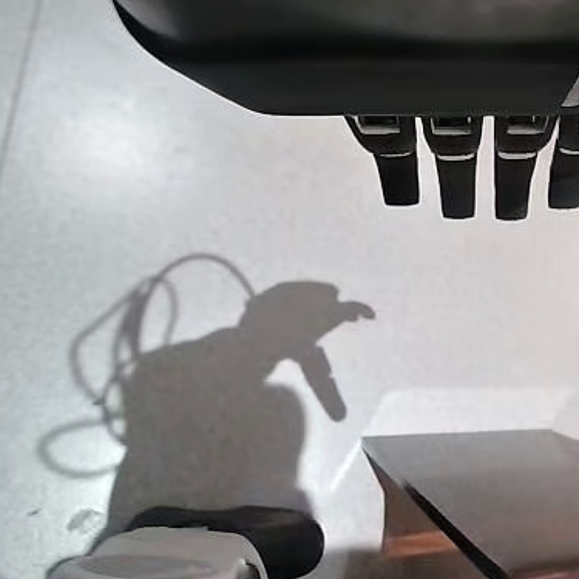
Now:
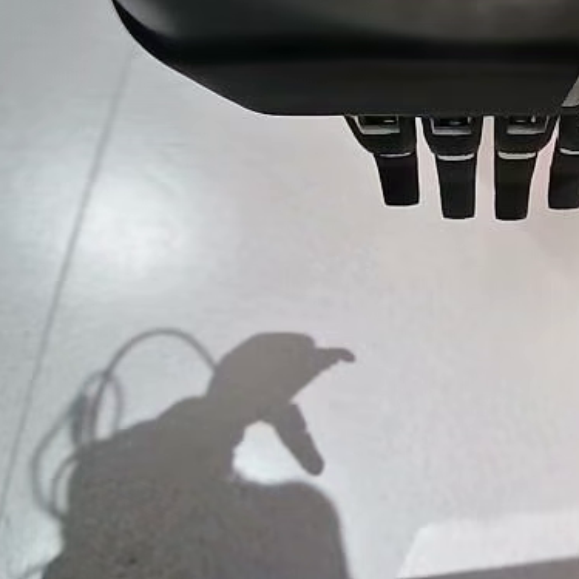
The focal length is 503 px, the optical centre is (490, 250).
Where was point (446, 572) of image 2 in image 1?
[412, 433]
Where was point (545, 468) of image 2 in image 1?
[516, 348]
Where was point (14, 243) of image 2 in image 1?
out of view
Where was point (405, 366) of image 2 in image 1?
[376, 243]
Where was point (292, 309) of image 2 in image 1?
[258, 179]
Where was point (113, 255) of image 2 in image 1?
[67, 112]
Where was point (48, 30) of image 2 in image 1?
out of view
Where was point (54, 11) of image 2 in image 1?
out of view
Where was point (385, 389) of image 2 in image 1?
[355, 264]
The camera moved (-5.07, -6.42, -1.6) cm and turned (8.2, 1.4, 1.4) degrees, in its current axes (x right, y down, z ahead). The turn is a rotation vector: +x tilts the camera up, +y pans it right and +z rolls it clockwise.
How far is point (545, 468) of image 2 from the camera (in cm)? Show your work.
In image 1: (516, 348)
Lens distortion: small
Without the rotation = (516, 348) rotated by (-8.2, -1.4, -1.4) degrees = (508, 425)
Shift in y = 425 - 468 = -43 px
Pixels from centre = 425 - 250 = 175 px
Depth = (focal length × move down - pixels from centre × move ahead) / shift = (503 × (-6.42) - 175 × (-1.6)) / (-43) = (-3229.26 - (-280)) / (-43) = -2949.26 / (-43) = 68.6 cm
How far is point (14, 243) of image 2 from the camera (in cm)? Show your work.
In image 1: out of view, so can't triangulate
Depth ≈ 52.0 cm
